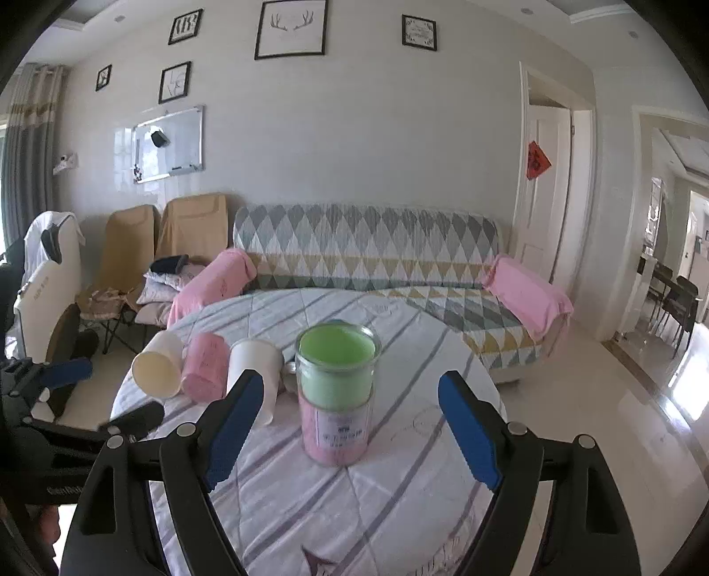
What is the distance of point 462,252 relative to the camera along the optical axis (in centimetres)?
147.3

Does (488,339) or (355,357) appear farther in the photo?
(488,339)

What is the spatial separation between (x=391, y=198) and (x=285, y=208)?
2.034 ft

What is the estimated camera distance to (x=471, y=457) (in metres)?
0.075

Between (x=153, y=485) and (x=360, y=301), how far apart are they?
0.476 meters

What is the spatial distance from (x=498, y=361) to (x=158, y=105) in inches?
97.13

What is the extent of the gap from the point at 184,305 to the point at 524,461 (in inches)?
41.19

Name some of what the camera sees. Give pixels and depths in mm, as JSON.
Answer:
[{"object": "green-and-pink jar", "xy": [336, 399], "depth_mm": 197}]

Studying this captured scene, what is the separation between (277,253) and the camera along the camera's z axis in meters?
1.394

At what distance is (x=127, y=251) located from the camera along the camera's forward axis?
4.513 ft

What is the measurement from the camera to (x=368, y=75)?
1.183 meters

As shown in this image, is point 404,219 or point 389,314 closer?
point 389,314

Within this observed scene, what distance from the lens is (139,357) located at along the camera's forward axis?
258 mm

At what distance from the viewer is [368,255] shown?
143.9 centimetres

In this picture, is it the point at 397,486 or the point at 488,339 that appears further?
the point at 488,339

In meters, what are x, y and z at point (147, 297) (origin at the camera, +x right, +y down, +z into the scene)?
(-1.065, -0.034, 1.156)

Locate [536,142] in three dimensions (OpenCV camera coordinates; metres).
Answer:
(1.807, -1.551, 1.829)

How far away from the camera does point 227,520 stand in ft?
0.542
